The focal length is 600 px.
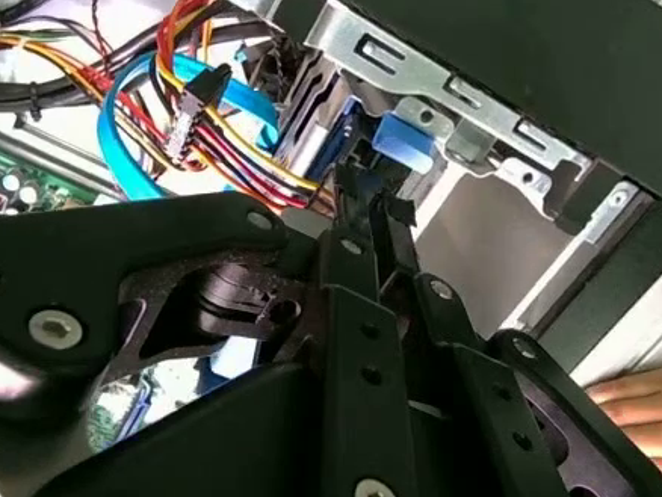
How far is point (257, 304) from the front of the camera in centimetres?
11.1

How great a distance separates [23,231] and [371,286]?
0.058m

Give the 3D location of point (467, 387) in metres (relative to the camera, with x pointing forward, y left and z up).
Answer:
(0.093, -0.021, -0.022)

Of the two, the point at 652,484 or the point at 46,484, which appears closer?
the point at 46,484

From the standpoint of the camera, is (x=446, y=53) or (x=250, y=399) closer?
(x=250, y=399)

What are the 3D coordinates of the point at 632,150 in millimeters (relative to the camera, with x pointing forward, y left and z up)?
(152, -77, 25)

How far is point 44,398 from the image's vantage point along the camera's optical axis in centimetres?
6.6

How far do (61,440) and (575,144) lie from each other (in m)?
0.135

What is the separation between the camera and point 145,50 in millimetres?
235

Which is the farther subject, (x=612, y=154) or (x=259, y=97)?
(x=259, y=97)

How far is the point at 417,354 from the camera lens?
11.3 cm

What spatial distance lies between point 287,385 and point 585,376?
0.389 meters

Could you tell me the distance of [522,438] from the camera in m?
0.085

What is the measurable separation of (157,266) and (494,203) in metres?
0.196

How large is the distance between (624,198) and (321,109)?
91 millimetres

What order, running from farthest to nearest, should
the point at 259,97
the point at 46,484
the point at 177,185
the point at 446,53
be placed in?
the point at 177,185 → the point at 259,97 → the point at 446,53 → the point at 46,484

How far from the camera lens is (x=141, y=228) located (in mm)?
92

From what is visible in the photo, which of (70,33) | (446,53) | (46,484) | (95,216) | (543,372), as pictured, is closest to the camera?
(46,484)

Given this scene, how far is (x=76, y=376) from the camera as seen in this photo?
0.066m

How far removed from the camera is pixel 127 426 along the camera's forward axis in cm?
38.1

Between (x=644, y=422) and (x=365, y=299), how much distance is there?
0.373 meters

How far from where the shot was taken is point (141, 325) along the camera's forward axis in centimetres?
9.4

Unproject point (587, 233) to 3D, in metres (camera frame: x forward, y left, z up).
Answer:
(0.170, -0.073, 0.004)
